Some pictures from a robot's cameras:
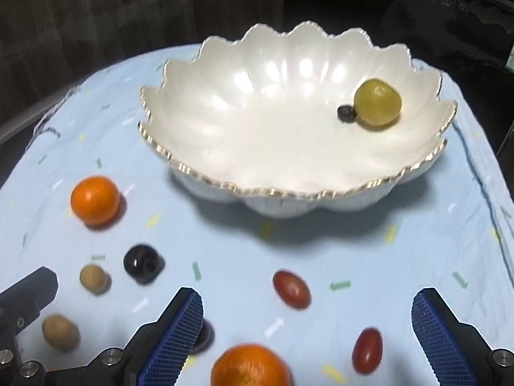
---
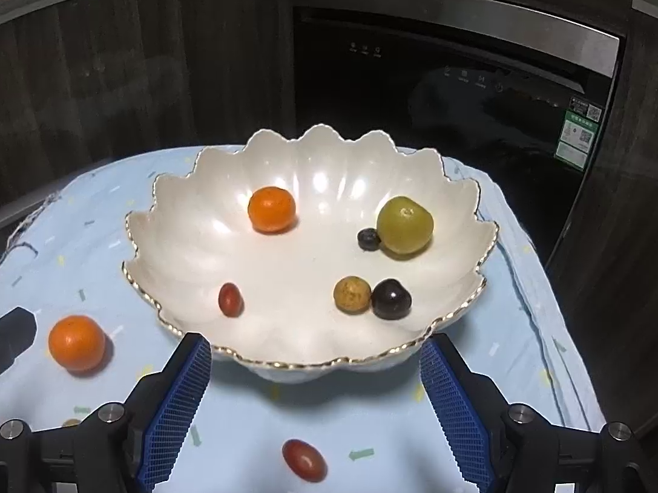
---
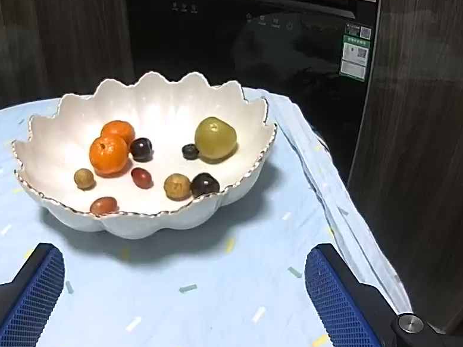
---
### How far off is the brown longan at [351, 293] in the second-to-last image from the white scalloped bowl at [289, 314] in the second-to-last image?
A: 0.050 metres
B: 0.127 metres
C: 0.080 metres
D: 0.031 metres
A

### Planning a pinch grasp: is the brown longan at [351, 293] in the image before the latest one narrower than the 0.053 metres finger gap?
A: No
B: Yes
B

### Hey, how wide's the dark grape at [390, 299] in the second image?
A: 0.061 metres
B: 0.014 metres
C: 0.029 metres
C

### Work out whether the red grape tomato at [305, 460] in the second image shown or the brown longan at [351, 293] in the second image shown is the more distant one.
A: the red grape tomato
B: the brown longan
B

